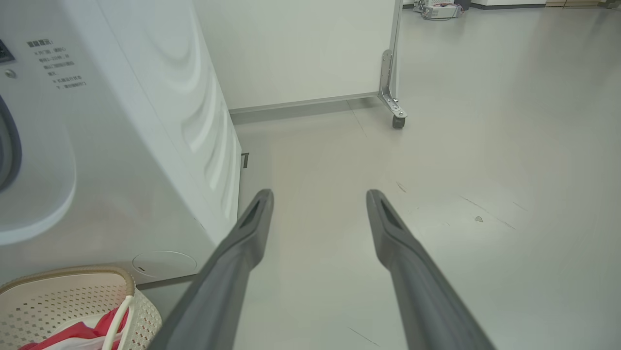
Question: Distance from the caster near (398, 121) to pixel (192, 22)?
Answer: 26.9 in

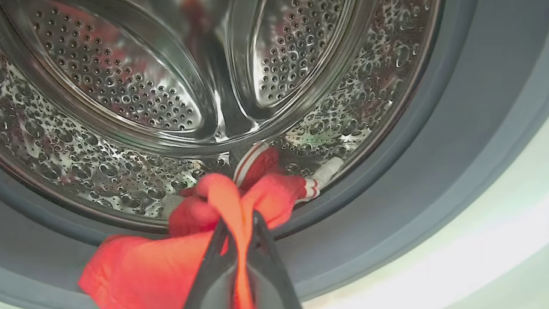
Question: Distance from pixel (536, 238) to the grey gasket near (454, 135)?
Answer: 4.1 in

